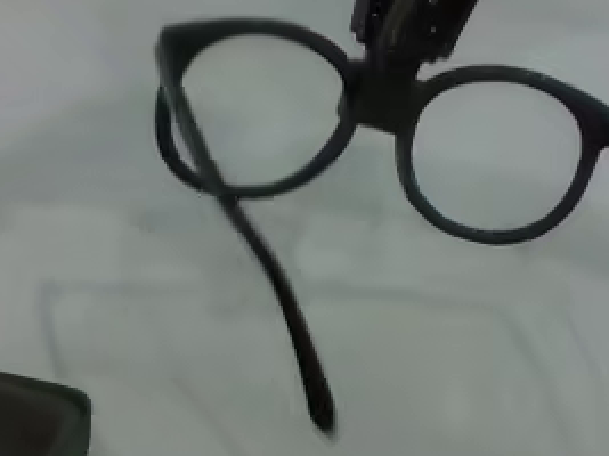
For this photo, is point column 569, row 338 or point column 450, row 147 closer to the camera? Answer in a sentence.
Of point column 569, row 338 and point column 450, row 147, the shallower in depth is point column 569, row 338.
Where along the depth axis is point column 359, row 299, counting from the camera? Answer in a sentence.
The camera sees point column 359, row 299 at a depth of 45.2 cm.
point column 35, row 397 further than 70 cm from cam
No.
Which is at a greater distance from the camera, point column 23, row 201 or point column 247, row 80? Answer in a sentence.
Depth comparison of point column 23, row 201 and point column 247, row 80: the farther is point column 247, row 80.
Could you estimate how far point column 423, row 391 is from the camera? Answer in a sentence.
In camera coordinates, point column 423, row 391 has a depth of 40.6 cm.
